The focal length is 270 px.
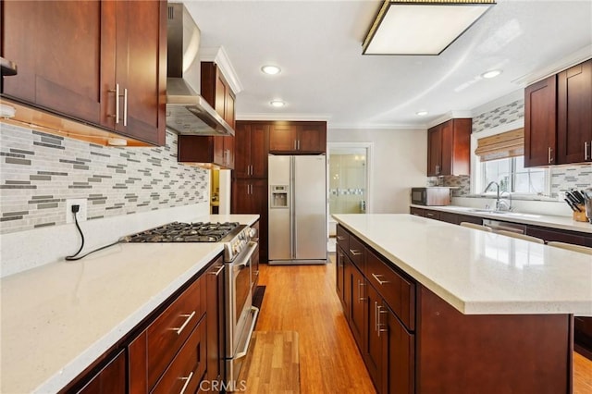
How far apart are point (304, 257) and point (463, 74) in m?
3.11

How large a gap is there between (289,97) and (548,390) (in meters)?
3.43

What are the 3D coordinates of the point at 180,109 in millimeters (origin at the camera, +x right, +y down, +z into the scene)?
(-678, -515, 1586)

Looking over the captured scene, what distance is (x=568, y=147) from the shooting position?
2520 mm

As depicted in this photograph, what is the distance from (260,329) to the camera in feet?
7.39

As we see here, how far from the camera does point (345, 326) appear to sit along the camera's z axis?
2301mm

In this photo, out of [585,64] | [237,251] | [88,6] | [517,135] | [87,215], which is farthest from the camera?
[517,135]

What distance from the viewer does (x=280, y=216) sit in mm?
4203

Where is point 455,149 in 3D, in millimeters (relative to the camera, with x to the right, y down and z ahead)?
(2601, -777, 4391)

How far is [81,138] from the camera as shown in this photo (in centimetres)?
119

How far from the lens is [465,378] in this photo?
3.15 feet

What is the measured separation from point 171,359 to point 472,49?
308 cm

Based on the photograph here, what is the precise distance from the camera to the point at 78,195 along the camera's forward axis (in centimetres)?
120

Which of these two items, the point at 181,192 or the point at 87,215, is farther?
the point at 181,192

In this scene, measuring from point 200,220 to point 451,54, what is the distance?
276 cm

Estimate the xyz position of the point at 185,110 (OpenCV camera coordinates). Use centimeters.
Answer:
(-66, -51, 160)

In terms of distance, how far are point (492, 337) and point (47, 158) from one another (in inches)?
70.3

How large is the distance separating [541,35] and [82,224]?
3372mm

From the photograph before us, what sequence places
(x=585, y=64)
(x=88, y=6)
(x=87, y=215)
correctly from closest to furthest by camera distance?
1. (x=88, y=6)
2. (x=87, y=215)
3. (x=585, y=64)

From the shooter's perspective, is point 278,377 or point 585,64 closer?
point 278,377

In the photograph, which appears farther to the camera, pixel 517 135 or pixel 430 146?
pixel 430 146

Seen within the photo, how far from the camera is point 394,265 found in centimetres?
123

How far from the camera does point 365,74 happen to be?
287cm
